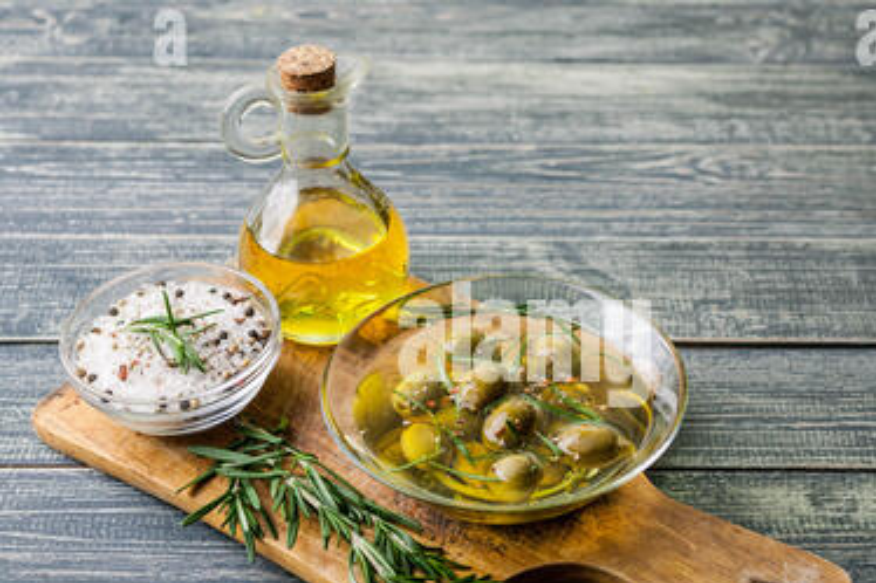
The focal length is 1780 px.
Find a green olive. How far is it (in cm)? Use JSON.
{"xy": [591, 446], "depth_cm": 79.0}
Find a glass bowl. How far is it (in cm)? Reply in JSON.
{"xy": [504, 298], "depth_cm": 88.1}
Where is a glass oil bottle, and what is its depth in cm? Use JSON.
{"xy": [315, 202], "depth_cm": 86.5}
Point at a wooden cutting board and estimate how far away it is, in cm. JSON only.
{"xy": [567, 549], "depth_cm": 78.1}
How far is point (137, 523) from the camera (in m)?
0.813
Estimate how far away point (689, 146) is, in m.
1.087
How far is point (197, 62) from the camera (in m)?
1.148
